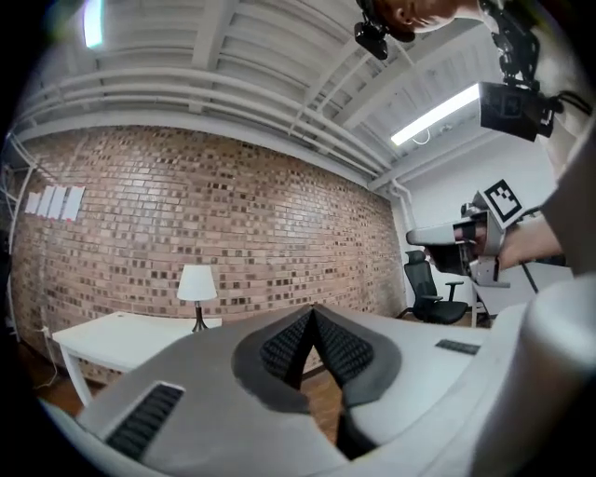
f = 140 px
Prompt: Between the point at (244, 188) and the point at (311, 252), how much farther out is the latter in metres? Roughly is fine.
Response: about 0.2 metres

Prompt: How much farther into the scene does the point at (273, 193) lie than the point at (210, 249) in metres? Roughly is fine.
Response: about 0.4 metres

